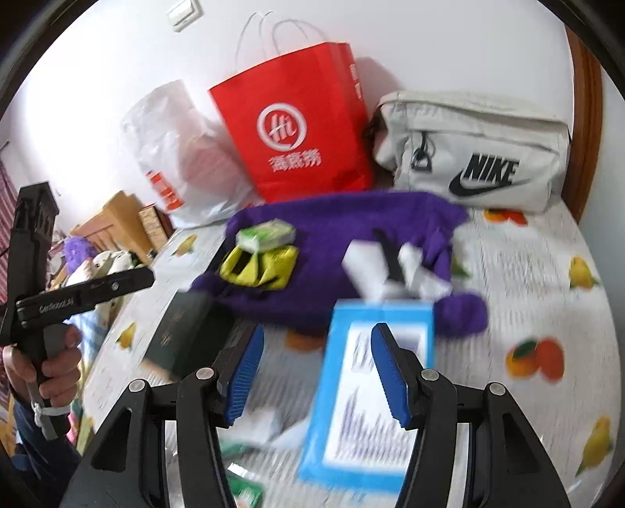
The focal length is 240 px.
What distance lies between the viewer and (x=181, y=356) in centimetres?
21.9

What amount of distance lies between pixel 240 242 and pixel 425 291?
25.9 centimetres

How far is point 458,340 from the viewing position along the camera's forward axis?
0.687 ft

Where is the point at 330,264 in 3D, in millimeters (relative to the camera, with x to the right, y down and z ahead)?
(17, -1, 322)

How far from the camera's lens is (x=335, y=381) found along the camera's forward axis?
0.167 m

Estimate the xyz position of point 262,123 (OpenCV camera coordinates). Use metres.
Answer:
(-0.091, -0.235, 0.342)

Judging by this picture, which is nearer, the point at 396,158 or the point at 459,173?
the point at 459,173

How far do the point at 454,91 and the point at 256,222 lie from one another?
43.2 cm

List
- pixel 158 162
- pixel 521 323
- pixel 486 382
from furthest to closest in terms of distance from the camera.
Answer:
pixel 158 162
pixel 521 323
pixel 486 382

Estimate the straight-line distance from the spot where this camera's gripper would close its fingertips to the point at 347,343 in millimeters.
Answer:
66

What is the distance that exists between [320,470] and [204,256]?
1.356 feet

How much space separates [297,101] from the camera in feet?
0.980

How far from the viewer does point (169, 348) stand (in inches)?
8.89

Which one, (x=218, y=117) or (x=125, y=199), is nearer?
(x=218, y=117)

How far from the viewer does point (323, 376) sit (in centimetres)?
17.3

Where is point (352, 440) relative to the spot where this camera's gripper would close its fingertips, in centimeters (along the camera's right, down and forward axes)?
(2.3, 8.5, 0.4)

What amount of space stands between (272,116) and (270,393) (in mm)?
390

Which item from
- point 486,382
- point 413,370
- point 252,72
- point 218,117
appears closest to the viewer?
point 413,370

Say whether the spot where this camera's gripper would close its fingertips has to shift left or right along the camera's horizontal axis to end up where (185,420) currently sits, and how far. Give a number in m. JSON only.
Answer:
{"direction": "left", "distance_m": 0.039}

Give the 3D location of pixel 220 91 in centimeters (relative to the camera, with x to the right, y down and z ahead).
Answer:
(-16.7, -29.9, 30.7)

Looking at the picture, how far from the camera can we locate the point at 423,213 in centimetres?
31.4

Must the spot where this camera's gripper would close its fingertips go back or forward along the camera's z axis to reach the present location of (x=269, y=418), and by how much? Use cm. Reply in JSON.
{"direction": "forward", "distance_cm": 5.6}

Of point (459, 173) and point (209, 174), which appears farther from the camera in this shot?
point (209, 174)

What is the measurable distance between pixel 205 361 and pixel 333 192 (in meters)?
0.334

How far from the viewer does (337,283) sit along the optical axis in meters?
0.298

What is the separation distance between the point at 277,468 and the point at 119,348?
38.9cm

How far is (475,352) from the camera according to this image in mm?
194
